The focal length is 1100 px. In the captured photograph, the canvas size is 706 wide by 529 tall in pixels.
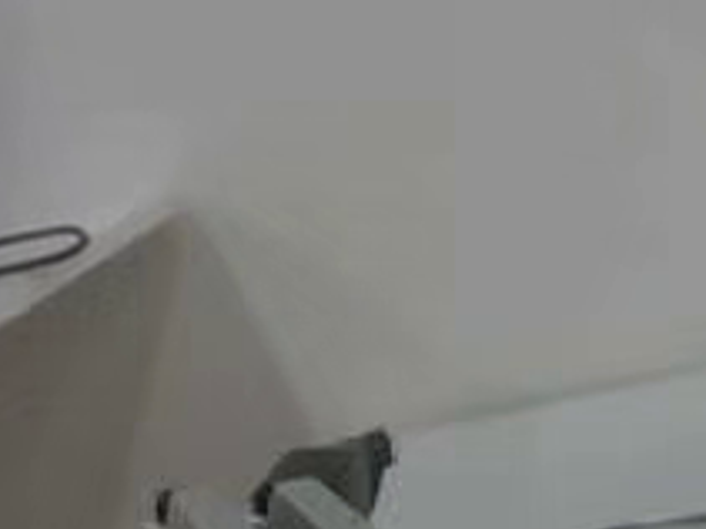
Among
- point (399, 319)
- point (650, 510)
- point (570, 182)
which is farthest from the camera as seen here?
point (399, 319)

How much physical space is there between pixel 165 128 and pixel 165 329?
0.14 meters

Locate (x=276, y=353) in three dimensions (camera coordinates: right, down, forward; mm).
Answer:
(-49, 60, 794)

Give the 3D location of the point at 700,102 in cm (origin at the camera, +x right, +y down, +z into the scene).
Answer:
(22.0, -10.2, 66.9)

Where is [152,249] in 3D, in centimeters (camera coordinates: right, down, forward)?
(-13.2, -1.2, 79.4)

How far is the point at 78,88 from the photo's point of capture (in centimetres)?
77.3

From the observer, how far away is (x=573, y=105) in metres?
0.69

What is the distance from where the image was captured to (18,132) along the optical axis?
0.79 m

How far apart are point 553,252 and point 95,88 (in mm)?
323

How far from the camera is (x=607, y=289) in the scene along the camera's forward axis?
2.357ft

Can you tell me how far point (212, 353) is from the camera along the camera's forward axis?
80.6 centimetres

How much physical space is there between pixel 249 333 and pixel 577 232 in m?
0.24

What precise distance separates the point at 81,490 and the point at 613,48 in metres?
0.50

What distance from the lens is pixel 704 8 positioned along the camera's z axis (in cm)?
65.3

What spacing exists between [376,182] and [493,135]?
8.5 centimetres

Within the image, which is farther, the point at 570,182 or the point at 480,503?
the point at 570,182

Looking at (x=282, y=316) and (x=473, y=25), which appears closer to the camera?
(x=473, y=25)

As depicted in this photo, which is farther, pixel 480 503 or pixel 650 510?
pixel 480 503

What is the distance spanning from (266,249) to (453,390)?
0.16m

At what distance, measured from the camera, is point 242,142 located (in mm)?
755

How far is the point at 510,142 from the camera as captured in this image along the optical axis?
708 mm

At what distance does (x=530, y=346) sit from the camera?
744 mm

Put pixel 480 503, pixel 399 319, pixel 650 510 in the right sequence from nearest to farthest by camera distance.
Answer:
pixel 650 510 < pixel 480 503 < pixel 399 319
